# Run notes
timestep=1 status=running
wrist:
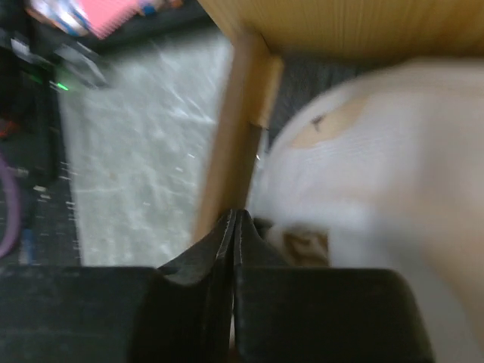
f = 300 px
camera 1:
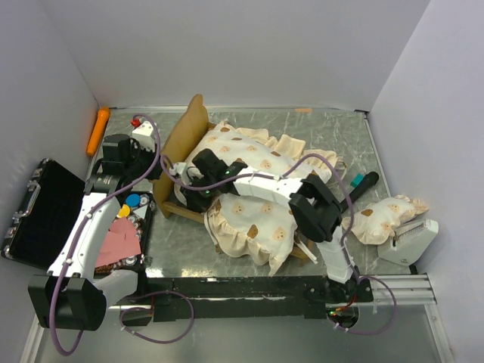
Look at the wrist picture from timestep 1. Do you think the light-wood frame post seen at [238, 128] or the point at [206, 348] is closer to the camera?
point at [206, 348]

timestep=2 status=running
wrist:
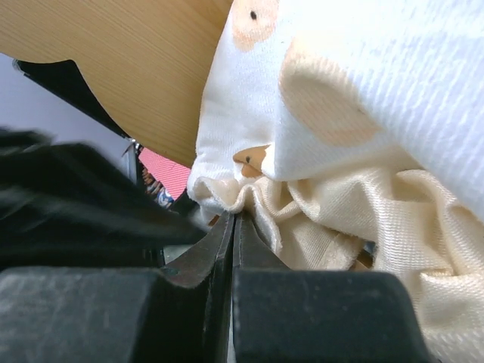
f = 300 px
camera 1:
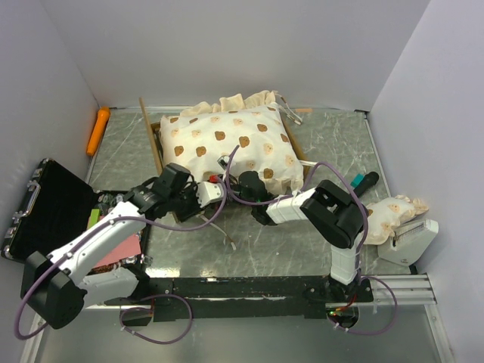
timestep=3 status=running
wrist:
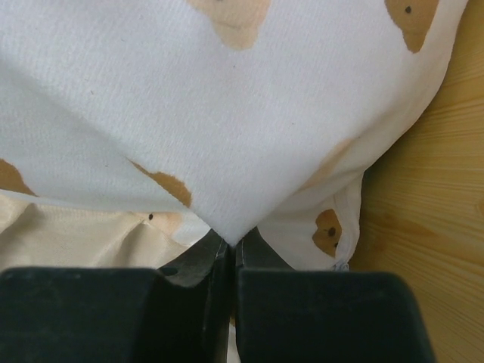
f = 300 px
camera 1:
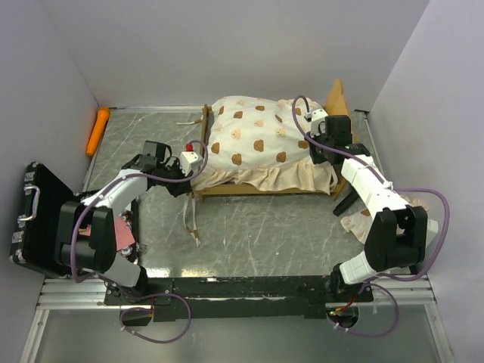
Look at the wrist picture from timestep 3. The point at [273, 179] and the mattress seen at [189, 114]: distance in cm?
3.5

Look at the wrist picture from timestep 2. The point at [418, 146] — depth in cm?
6.4

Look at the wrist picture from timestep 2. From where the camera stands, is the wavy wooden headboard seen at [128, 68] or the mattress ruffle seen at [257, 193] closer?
mattress ruffle

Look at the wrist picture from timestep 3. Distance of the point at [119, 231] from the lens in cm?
17.5

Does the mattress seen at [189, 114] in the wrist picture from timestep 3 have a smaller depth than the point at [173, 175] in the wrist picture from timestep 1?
yes

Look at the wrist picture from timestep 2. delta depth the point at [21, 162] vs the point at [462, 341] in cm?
4.4

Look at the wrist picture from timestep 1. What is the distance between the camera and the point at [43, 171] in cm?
28.1

